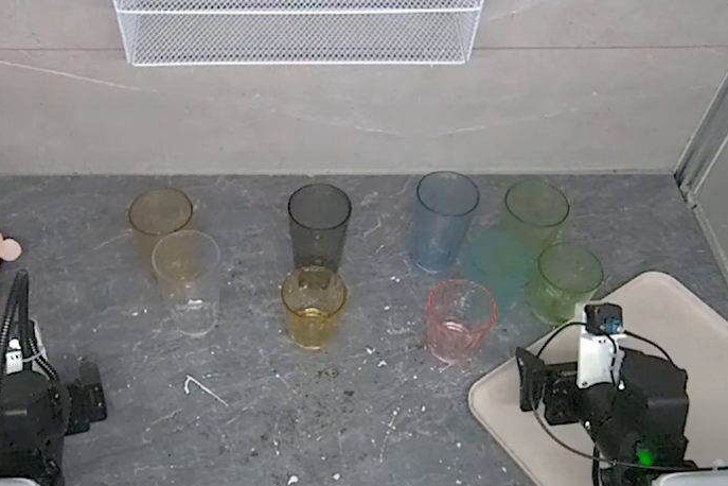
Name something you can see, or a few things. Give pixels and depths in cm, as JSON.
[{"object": "dark grey smoked glass", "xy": [318, 213], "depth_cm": 100.2}, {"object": "blue glass", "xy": [446, 201], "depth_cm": 102.3}, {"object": "clear transparent glass", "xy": [184, 261], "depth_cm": 102.8}, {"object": "tall green glass", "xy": [540, 215], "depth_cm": 100.3}, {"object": "teal glass", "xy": [501, 258], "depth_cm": 104.8}, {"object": "pink glass", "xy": [458, 316], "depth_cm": 106.1}]
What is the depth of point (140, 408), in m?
0.976
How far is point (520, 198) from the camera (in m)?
1.027
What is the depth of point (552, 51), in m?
1.095
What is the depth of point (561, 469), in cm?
91.8
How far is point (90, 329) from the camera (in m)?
1.055
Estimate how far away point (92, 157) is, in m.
1.249
